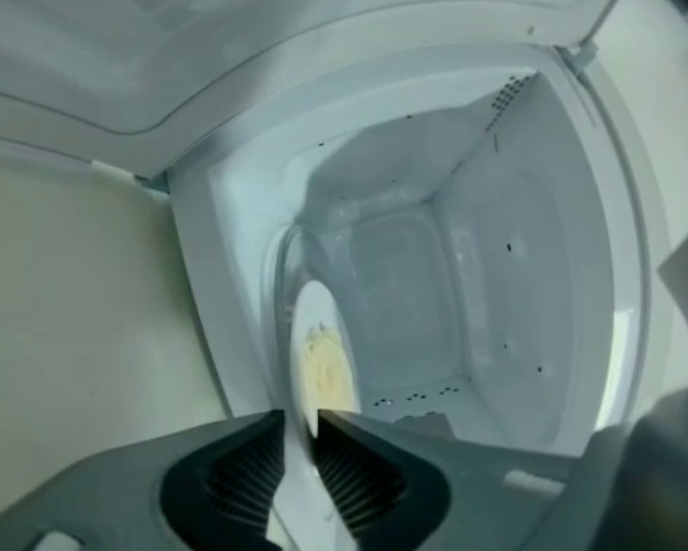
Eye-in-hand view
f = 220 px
Question: What is the distance between the camera and the point at 138,338?
a: 8 centimeters
b: 13 centimeters
Answer: a: 8 centimeters

Question: How far back from the point at 114,327 is the point at 281,137 along the optical axis?
a: 2 centimeters
b: 4 centimeters
Answer: b: 4 centimeters

Question: For this image, is the cavity walls at 481,271 less than 12 centimeters away from the camera?
a: Yes
b: No
Answer: b: No

